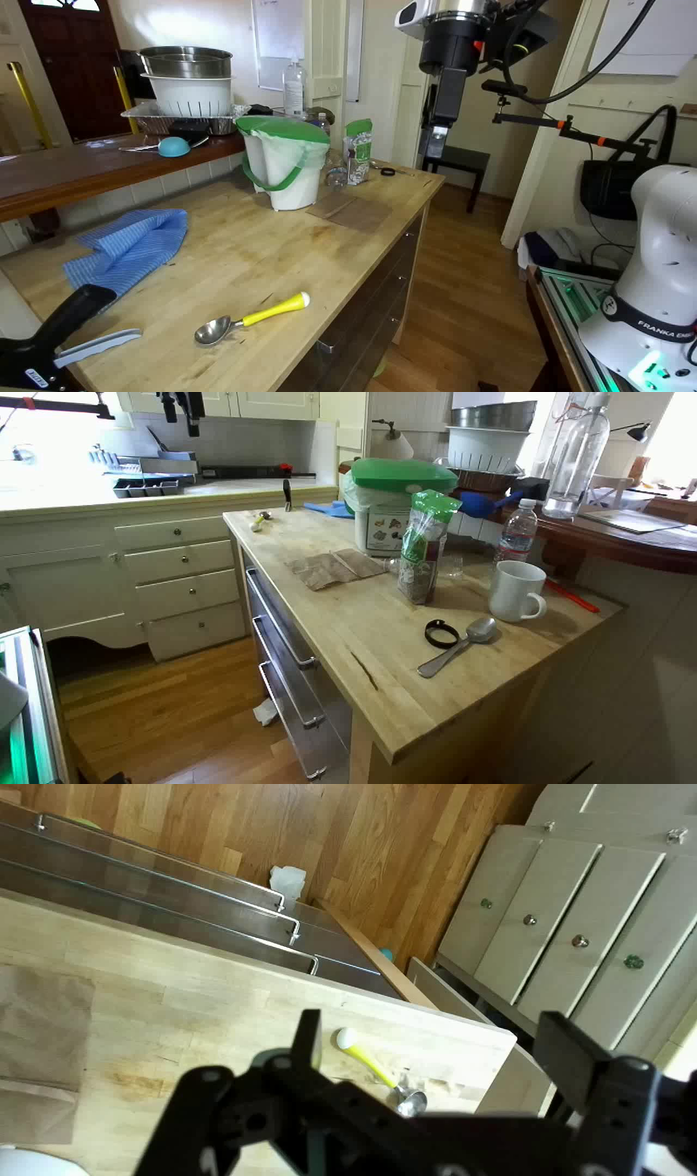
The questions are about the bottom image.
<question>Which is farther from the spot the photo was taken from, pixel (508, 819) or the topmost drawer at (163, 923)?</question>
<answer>pixel (508, 819)</answer>
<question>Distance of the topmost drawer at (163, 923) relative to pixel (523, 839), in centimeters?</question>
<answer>111.8 centimeters</answer>
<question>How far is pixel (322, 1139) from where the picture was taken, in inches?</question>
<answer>3.8 inches</answer>
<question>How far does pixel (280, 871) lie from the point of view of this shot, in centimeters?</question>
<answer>127.2 centimeters</answer>
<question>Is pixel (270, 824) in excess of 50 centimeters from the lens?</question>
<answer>yep</answer>
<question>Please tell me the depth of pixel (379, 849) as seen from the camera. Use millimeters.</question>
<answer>1346 millimeters</answer>
